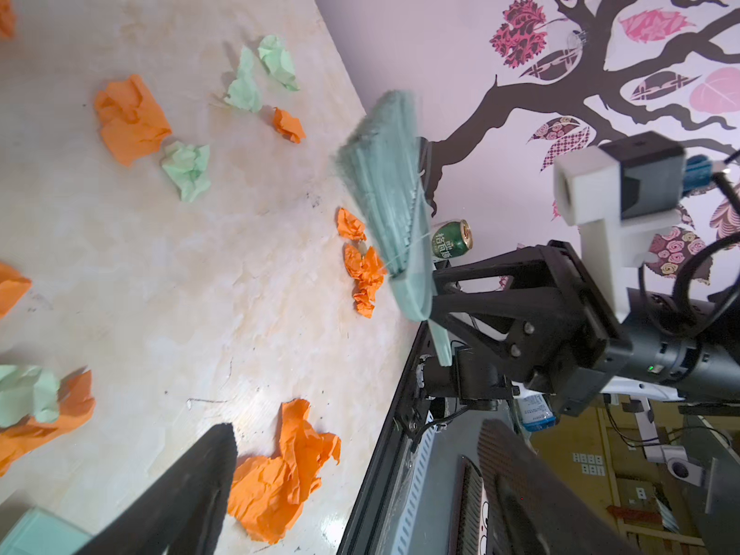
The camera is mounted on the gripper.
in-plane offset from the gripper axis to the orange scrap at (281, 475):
left by 6.7 centimeters, then down by 21.3 centimeters
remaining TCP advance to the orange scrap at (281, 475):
11.9 centimeters
